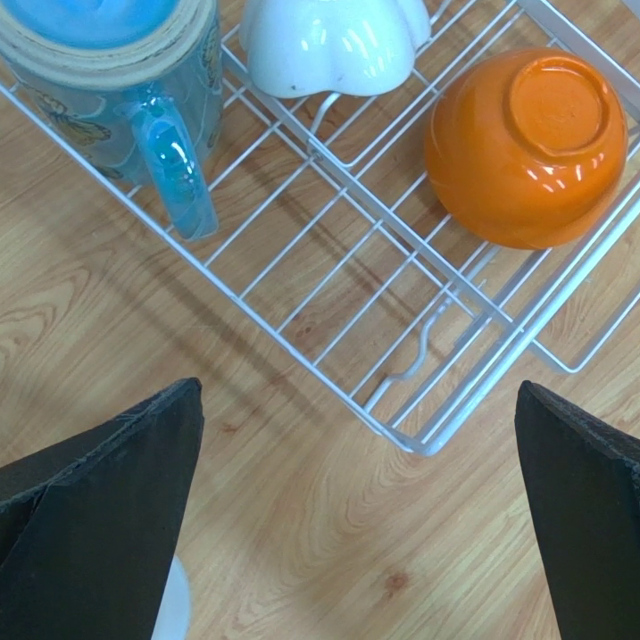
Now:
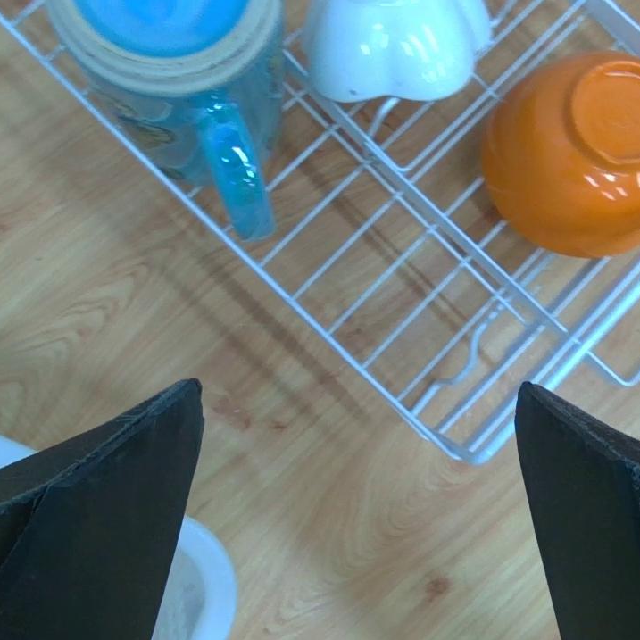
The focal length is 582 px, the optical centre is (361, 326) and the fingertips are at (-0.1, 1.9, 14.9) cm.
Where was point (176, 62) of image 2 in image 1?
[106, 54]
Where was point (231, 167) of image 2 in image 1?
[169, 163]
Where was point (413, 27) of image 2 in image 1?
[352, 22]
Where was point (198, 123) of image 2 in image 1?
[133, 118]
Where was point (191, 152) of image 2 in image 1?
[128, 149]
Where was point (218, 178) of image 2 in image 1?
[156, 175]
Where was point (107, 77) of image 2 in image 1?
[33, 69]
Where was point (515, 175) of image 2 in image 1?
[458, 169]
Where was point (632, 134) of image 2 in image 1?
[568, 127]
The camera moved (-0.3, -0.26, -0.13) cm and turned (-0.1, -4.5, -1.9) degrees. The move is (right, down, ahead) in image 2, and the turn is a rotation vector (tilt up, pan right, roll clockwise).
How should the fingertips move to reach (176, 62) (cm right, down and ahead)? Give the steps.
Match in image 1: (106, 54)
Lens distortion: small
Corrected for the turn = (106, 54) rotated by (0.1, 4.5, 1.9) degrees = (167, 54)
Shift in x = 167 - 176 = -9 px, too small to triangulate
Depth by eye ≈ 20.2 cm
Right of the camera ≈ -6.5 cm
Down from the camera ≈ -9.3 cm
Offset = (right, down, depth) - fingertips = (-6.5, -9.3, 20.2) - (-0.1, 1.9, 14.9) = (-6.4, -11.2, 5.3) cm
Between the fingers? no
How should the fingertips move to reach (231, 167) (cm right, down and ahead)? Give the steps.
Match in image 1: (169, 163)
Lens distortion: small
Corrected for the turn = (169, 163) rotated by (0.1, 4.5, 1.9) degrees = (224, 160)
Shift in x = 224 - 231 = -7 px, too small to triangulate
Depth by eye ≈ 22.6 cm
Right of the camera = (x - centre x) × depth / focal length = (231 - 361) × 22.6 / 582 = -5.0 cm
Down from the camera = (y - centre y) × depth / focal length = (167 - 326) × 22.6 / 582 = -6.2 cm
Offset = (right, down, depth) - fingertips = (-5.0, -6.2, 22.6) - (-0.1, 1.9, 14.9) = (-4.9, -8.1, 7.7) cm
Between the fingers? no
